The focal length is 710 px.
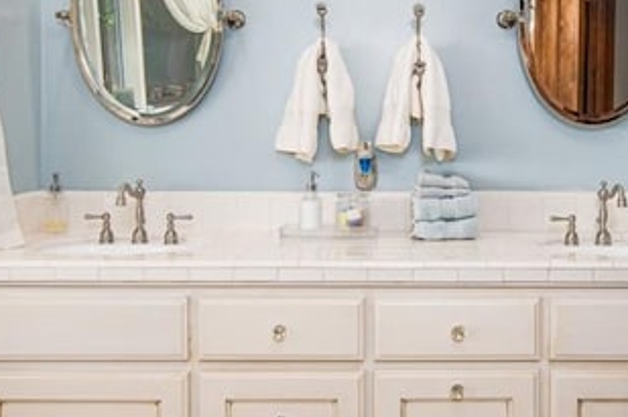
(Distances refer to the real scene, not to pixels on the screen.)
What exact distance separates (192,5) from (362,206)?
33.5 inches

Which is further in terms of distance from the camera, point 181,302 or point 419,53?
point 419,53

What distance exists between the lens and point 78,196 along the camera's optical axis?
237cm

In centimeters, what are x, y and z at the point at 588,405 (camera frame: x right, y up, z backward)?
(68, -49, -175)

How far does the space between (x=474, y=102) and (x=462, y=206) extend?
1.31 ft

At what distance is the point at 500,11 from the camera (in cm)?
222

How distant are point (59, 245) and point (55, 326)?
0.38m

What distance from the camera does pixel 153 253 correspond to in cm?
207

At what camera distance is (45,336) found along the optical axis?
1.83m

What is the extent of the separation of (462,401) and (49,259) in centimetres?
110

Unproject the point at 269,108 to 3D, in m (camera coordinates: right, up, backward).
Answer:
(-0.14, 0.33, -2.32)

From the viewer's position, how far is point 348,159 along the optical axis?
2.33m

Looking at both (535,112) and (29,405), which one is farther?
(535,112)

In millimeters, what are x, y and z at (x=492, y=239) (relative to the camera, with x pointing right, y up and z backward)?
(551, -92, -2148)

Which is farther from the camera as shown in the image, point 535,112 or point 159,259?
point 535,112

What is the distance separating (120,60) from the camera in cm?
232

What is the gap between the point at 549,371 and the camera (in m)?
1.76

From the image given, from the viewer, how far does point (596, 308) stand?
1.73 meters

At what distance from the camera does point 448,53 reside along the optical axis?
7.39ft

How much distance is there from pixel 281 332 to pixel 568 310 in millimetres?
711

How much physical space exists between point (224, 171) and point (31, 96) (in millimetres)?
656
